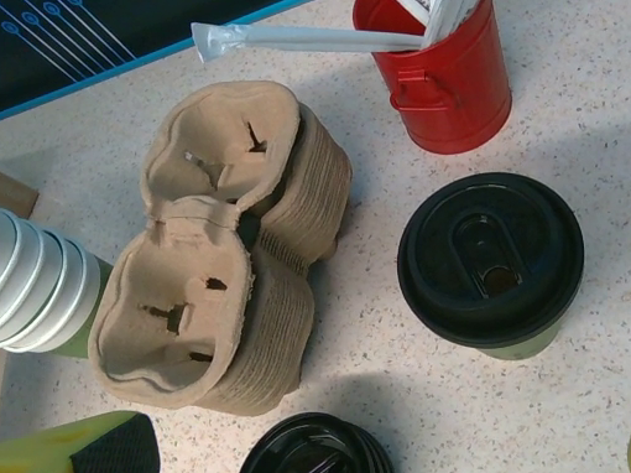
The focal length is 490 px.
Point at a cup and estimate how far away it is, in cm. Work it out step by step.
Pixel: (491, 263)
Edges: (411, 219), (572, 300)
Apparent size = √((572 − 411)² + (300 − 219)²) = 180 px
Real size ≈ 8.4 cm
Distance = focal length × real size / apparent size = 490 × 8.4 / 180 = 22.9 cm
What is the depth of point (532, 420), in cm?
29.7
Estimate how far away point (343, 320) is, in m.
0.372
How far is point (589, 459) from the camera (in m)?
0.278
